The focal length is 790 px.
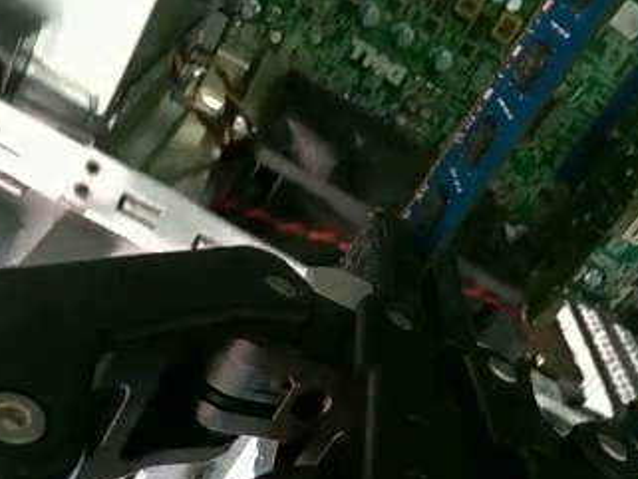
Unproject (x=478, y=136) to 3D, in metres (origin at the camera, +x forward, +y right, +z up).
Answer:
(0.159, 0.032, 0.020)

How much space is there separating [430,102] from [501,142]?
0.205 metres

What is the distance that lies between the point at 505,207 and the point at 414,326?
26.0 centimetres

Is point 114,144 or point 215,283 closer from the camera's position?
point 215,283

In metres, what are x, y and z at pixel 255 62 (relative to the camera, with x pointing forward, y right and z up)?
(0.334, -0.026, 0.072)

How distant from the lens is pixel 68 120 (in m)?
0.216

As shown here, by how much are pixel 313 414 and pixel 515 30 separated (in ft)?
0.846

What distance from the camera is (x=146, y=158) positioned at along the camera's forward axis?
9.87 inches

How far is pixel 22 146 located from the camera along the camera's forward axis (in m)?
0.209

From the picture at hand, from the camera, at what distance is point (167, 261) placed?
10.9 cm

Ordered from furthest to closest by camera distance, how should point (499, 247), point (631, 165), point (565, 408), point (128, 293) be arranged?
point (631, 165) > point (499, 247) > point (565, 408) > point (128, 293)

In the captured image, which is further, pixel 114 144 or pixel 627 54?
pixel 627 54

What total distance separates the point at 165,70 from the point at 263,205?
0.085 meters

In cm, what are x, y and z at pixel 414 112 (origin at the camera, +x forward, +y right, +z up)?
(35.5, 4.2, 5.6)

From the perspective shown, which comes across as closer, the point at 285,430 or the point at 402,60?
the point at 285,430

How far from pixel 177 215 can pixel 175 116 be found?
87 millimetres

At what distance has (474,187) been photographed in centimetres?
15.6

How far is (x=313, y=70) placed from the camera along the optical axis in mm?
352

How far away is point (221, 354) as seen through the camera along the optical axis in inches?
4.25

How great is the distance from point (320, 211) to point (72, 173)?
0.067 metres

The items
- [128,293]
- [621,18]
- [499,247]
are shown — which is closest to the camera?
[128,293]

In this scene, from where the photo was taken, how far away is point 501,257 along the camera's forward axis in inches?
9.75

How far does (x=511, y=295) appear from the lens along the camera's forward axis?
0.231m
